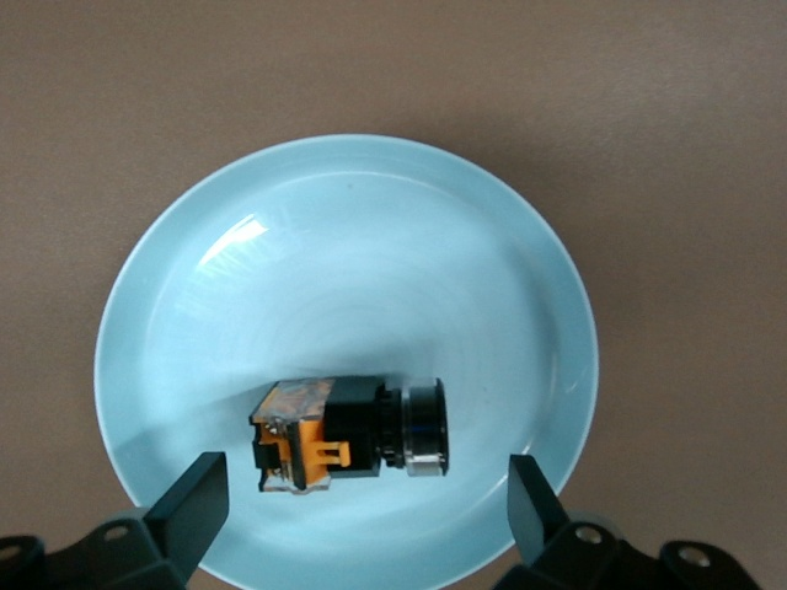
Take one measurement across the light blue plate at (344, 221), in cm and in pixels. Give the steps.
True size: about 18.4 cm
Edge pixels: (95, 362), (598, 362)
Apparent size = 598 - 95 = 503 px
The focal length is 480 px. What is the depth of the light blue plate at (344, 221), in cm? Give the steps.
Distance = focal length * true size / apparent size = 480 * 18.4 / 503 = 17.6 cm
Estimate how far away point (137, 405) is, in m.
0.18
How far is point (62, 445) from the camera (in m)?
0.19
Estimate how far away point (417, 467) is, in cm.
16.3
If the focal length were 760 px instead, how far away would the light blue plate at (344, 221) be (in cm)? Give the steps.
Distance = focal length * true size / apparent size = 760 * 18.4 / 503 = 27.8 cm
